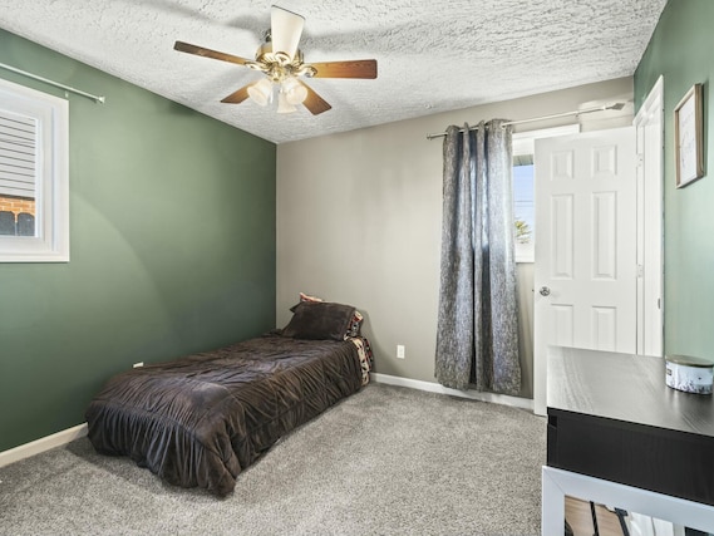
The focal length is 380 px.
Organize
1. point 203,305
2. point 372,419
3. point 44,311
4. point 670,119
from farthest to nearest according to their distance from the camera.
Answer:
point 203,305
point 372,419
point 44,311
point 670,119

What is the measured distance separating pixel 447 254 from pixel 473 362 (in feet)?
3.02

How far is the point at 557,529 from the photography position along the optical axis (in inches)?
38.1

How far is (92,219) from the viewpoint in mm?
2515

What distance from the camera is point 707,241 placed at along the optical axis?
4.49 ft

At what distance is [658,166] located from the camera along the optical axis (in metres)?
2.06

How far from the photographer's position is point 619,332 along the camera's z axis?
2.51 meters

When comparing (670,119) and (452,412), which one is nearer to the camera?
(670,119)

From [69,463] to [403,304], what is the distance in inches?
104

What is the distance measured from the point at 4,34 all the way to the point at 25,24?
174 millimetres

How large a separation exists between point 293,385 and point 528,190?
2.39 meters

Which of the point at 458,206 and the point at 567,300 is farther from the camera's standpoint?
the point at 458,206

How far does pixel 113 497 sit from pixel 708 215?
2.83m

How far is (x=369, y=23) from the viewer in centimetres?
208

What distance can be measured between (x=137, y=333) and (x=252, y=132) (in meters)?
2.19

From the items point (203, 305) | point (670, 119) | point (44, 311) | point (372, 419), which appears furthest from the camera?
point (203, 305)

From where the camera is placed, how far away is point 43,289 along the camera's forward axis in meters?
2.28

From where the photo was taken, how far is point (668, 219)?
1853mm

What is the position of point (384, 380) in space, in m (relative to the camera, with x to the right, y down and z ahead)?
(0.26, 1.09, 3.63)

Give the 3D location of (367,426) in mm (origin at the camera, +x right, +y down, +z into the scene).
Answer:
(70, 1125, 2683)

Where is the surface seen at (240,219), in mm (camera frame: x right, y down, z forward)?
(-1160, -485, 3723)

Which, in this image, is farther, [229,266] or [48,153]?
[229,266]

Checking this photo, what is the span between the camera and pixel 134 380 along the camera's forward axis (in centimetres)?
227
